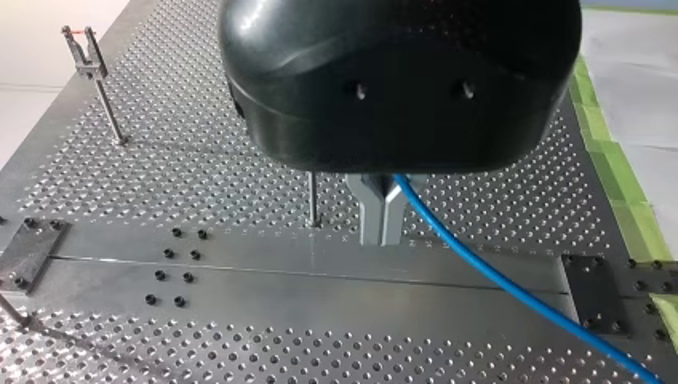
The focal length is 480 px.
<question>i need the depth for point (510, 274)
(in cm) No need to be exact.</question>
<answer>55cm</answer>
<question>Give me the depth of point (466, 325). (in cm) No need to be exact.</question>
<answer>50cm</answer>
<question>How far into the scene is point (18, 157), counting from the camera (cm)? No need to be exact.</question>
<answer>65cm</answer>
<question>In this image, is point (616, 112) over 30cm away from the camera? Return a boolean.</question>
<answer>true</answer>
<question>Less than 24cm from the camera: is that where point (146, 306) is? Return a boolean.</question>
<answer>false</answer>
